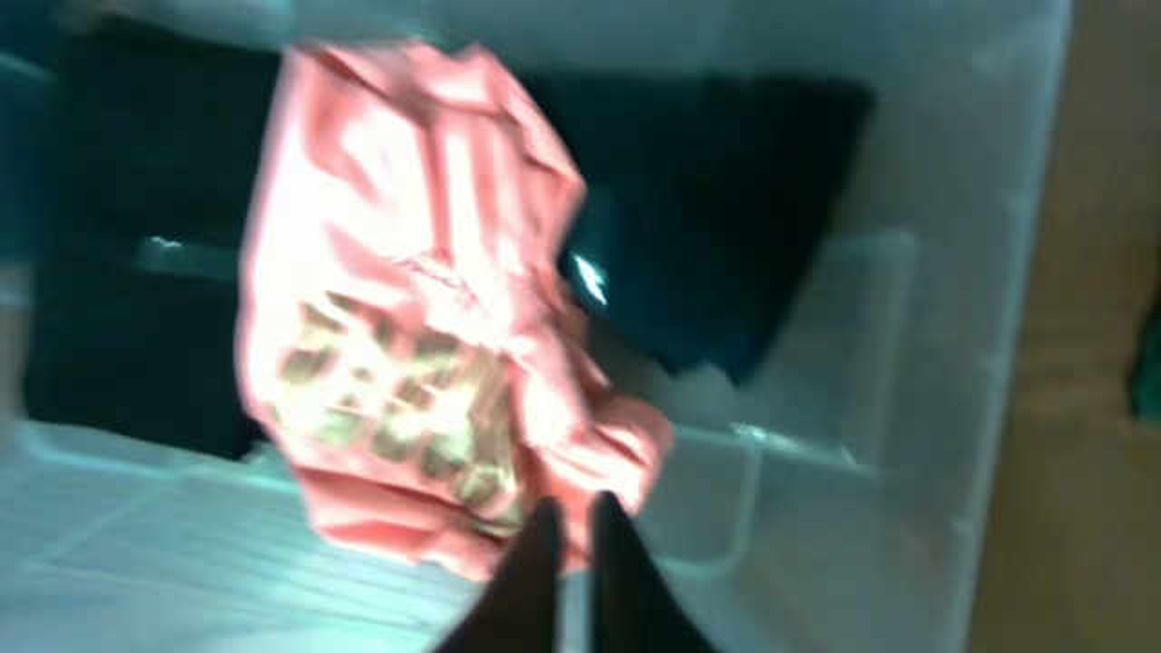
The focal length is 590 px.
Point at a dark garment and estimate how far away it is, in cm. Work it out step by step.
Location: (712, 156)
Opposite edges: (694, 365), (696, 80)
Size in pixels = sqrt((696 - 694)^2 + (365 - 80)^2) = 285 px
Physical size ≈ 13.1 cm
Distance = focal length * physical size / size in pixels = 590 * 13.1 / 285 = 27.1 cm
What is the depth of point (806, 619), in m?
0.308
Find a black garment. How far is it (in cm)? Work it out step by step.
Location: (164, 97)
Opposite edges: (139, 438), (173, 35)
Size in pixels = sqrt((173 - 139)^2 + (438 - 35)^2) = 404 px
Physical size ≈ 16.6 cm
Distance = focal length * physical size / size in pixels = 590 * 16.6 / 404 = 24.2 cm
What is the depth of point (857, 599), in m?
0.311
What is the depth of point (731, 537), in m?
0.306
